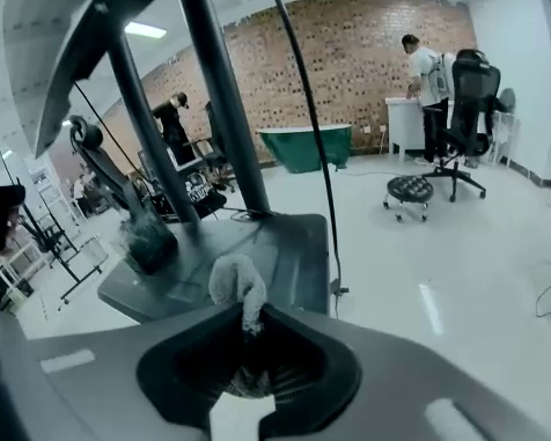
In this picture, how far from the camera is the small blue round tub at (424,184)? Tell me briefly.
I can't see the small blue round tub here.
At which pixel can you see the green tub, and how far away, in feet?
(308,141), 7.2 feet
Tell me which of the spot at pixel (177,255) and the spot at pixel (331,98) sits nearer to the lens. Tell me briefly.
the spot at pixel (177,255)
